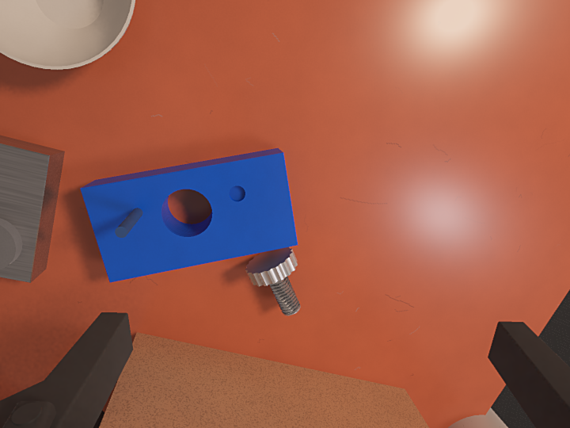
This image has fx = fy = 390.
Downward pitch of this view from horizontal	72 deg
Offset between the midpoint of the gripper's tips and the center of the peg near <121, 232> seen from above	8.2 cm
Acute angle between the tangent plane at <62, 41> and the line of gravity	43 deg
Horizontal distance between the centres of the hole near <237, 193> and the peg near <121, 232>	6.7 cm
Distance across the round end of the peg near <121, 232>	0.7 cm
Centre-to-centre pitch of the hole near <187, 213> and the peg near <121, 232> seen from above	3.2 cm
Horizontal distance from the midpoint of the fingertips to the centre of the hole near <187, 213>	5.1 cm
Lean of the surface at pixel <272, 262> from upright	0 deg
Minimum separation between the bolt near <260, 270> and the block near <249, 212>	0.7 cm
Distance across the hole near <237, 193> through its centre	1.1 cm
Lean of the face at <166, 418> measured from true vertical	0 deg
